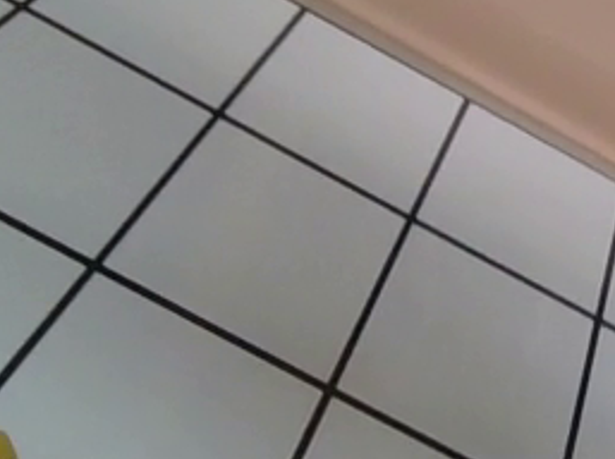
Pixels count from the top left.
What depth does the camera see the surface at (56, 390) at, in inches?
13.5 in
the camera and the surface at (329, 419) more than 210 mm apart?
yes
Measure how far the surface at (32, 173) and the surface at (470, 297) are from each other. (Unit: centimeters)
18.7 cm
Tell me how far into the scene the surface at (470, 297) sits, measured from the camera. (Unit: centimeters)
42.0 cm
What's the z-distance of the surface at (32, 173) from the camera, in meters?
0.393 m
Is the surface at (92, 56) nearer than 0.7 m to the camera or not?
yes
